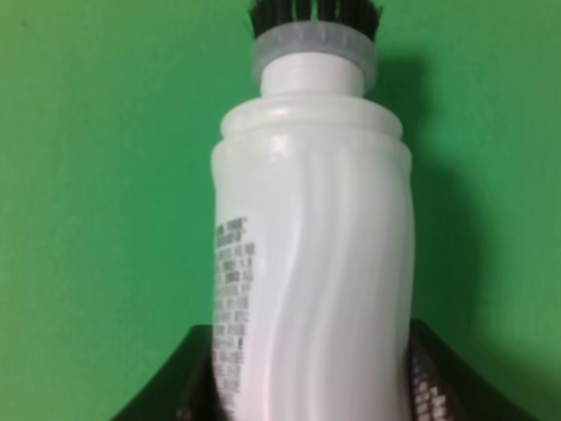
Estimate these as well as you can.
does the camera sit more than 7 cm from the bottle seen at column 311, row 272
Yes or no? Yes.
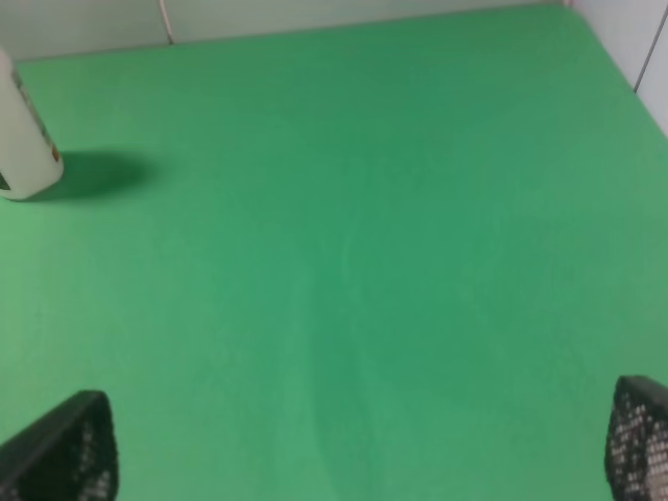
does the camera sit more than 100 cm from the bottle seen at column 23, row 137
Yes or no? No.
